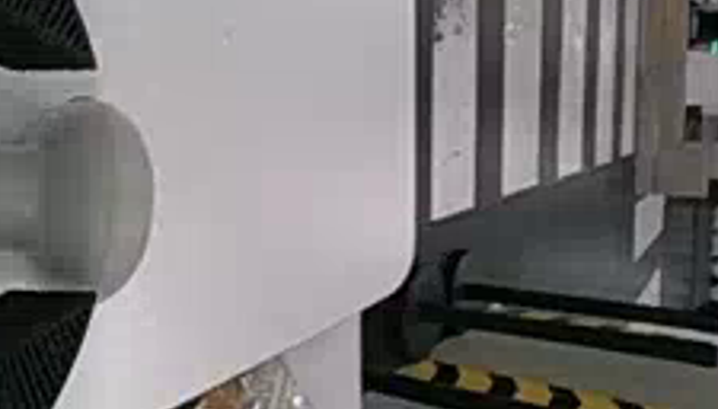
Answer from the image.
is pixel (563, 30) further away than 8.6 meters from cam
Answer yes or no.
No
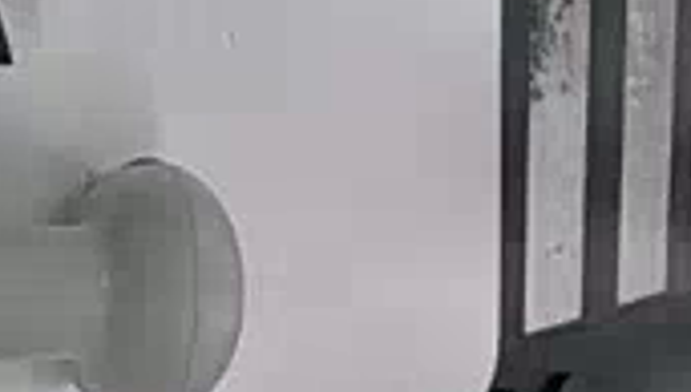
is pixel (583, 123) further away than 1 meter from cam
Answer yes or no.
Yes
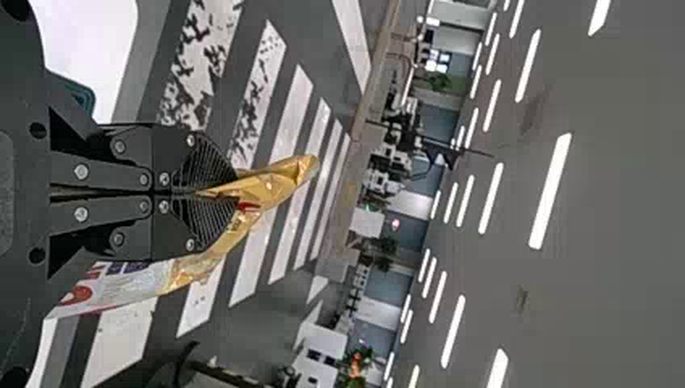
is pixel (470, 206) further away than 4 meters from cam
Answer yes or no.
Yes
